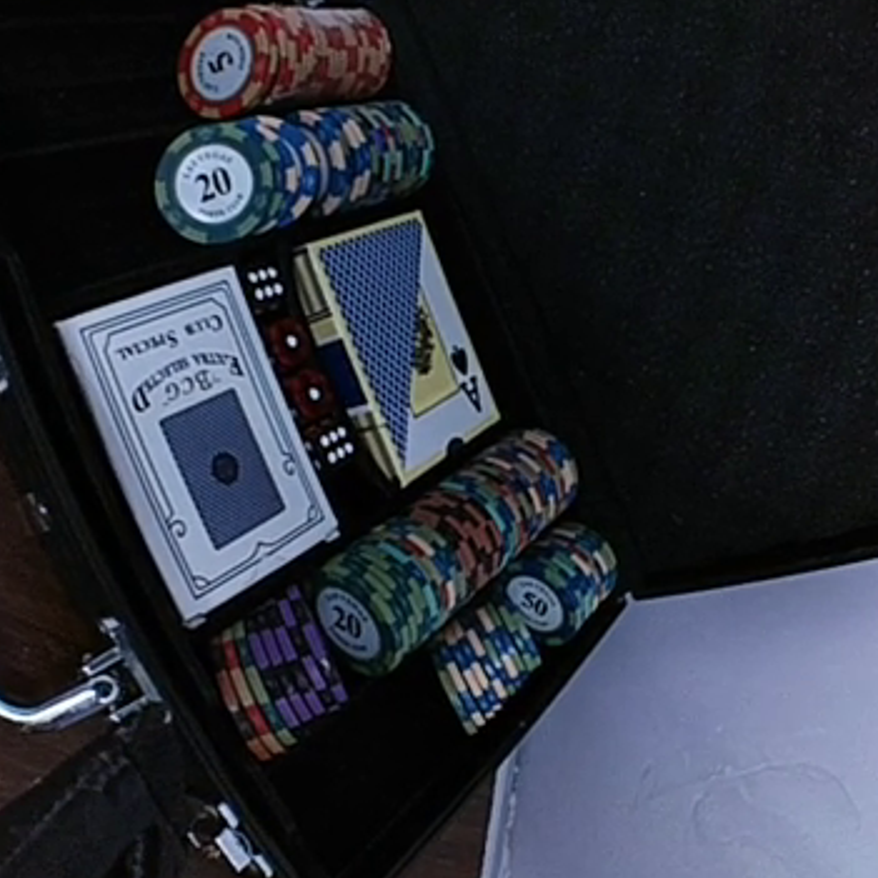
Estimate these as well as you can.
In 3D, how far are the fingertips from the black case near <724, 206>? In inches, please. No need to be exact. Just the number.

10

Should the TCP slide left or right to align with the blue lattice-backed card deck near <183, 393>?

left

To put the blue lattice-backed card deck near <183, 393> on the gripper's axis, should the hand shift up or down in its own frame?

down

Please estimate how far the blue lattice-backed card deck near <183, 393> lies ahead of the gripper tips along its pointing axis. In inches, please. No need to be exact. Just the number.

5

